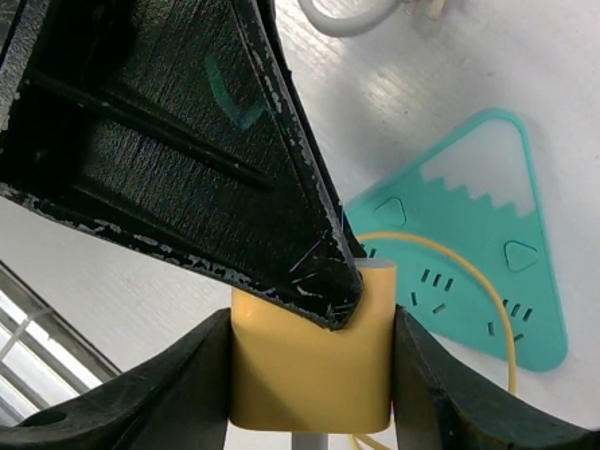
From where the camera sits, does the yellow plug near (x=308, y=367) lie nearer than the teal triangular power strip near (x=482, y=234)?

yes

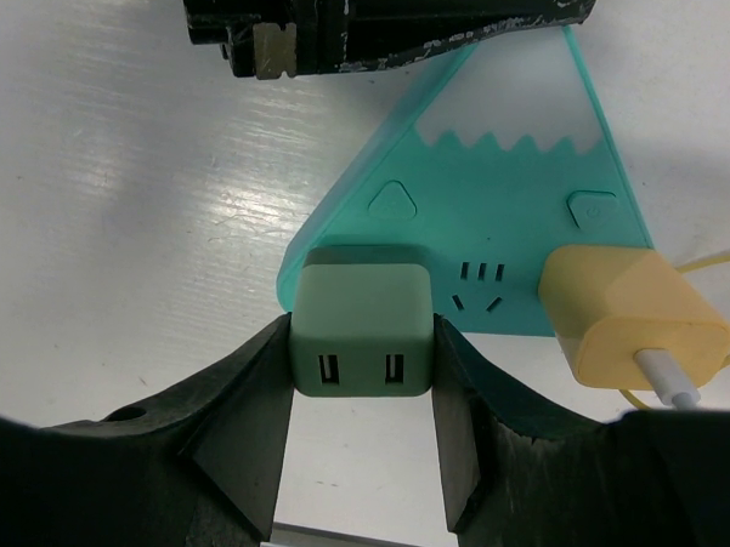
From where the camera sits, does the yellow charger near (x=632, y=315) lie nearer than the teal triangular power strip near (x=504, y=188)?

yes

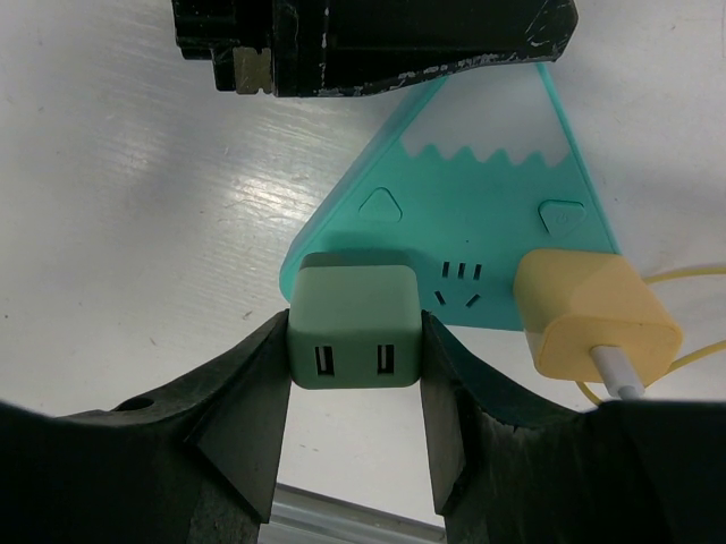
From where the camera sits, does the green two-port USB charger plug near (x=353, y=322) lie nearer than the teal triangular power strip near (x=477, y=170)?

yes

